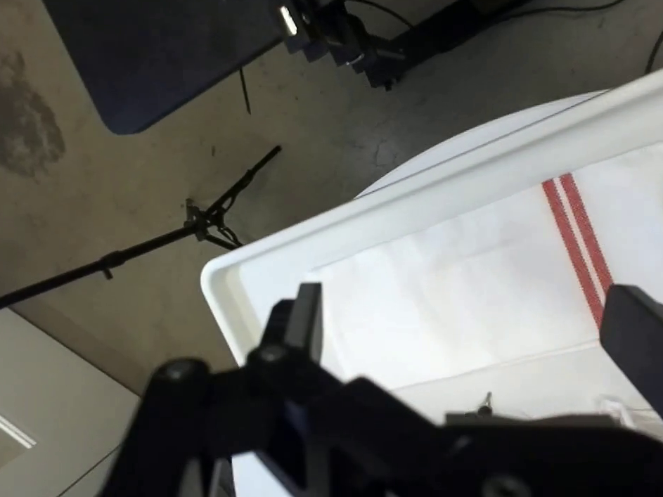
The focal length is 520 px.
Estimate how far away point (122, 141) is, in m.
1.48
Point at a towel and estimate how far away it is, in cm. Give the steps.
Position in the image: (473, 295)
Edges: (488, 205), (539, 356)
Span in the image = sqrt((539 - 488)^2 + (356 - 205)^2) = 159 px
Actual span: about 14.9 cm
Distance = focal length * actual span / span in the image = 520 * 14.9 / 159 = 48.7 cm
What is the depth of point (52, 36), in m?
1.45
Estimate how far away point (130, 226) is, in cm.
156.7
